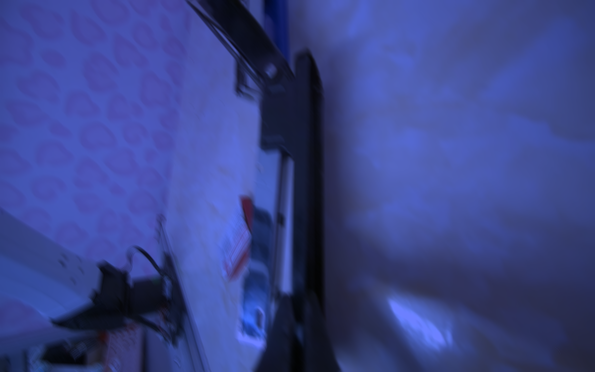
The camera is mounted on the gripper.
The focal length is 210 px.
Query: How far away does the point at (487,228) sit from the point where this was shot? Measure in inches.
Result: Somewhere near 2.7 inches.
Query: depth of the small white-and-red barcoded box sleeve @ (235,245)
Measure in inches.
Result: Maybe 7.6 inches.
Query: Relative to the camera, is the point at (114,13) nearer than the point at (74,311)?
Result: no
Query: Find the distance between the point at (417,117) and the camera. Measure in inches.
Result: The camera is 3.5 inches from the point at (417,117).
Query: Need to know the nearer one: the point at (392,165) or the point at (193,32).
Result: The nearer one is the point at (392,165).
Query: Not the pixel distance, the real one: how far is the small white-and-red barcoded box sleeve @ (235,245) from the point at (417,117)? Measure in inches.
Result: 6.7 inches
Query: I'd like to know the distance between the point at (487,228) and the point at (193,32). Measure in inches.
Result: Roughly 24.9 inches in a straight line.
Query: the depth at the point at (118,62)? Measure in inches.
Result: The camera is 21.5 inches from the point at (118,62).
